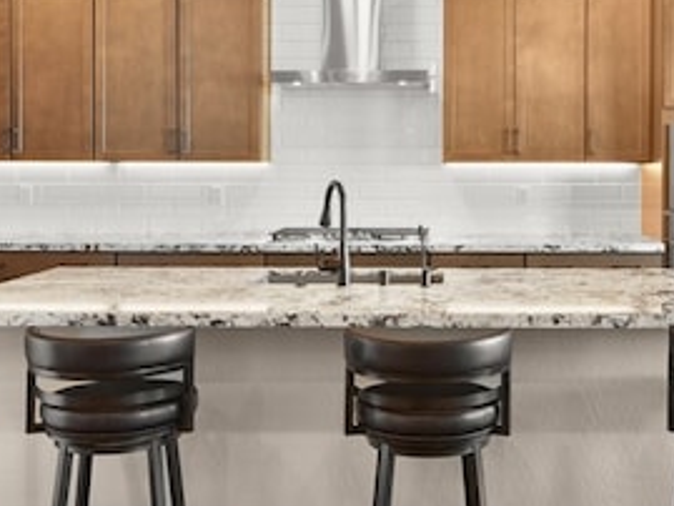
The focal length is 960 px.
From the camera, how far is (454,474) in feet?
10.7

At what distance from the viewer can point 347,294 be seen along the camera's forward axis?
121 inches

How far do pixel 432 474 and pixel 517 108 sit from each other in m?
2.87

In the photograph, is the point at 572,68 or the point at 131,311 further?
the point at 572,68

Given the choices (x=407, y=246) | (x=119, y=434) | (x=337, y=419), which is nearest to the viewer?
(x=119, y=434)

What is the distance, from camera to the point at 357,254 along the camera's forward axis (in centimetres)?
523

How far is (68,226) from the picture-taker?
20.1ft

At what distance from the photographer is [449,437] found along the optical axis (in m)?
2.64

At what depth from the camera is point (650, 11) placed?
210 inches

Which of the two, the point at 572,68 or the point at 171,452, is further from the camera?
the point at 572,68

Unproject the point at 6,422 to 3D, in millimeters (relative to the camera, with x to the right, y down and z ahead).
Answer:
(-1088, 552, 3425)

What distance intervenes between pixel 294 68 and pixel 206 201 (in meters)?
0.98

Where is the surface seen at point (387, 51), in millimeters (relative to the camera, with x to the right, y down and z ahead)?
(309, -1234, 5810)

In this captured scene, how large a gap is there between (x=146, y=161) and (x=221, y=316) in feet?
10.4

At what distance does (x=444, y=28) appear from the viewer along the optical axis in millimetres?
5632

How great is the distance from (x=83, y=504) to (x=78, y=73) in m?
3.35

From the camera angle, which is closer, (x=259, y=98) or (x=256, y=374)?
(x=256, y=374)

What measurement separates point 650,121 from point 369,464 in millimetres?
3050

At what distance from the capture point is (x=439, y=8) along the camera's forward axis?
574 cm

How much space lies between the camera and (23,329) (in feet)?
11.0

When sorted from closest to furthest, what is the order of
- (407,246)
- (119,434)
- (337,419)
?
(119,434) < (337,419) < (407,246)

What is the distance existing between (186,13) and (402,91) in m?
1.35

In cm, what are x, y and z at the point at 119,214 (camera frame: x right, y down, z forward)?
(-132, -25, 609)
